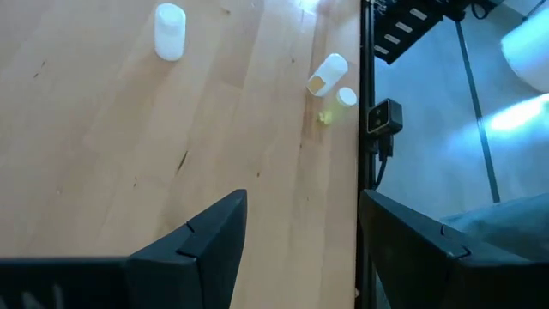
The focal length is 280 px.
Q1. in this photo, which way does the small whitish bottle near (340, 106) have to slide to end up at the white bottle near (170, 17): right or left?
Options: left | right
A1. left

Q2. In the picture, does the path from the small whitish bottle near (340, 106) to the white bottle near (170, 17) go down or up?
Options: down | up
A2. up

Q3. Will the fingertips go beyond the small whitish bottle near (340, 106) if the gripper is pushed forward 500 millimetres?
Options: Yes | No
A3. Yes

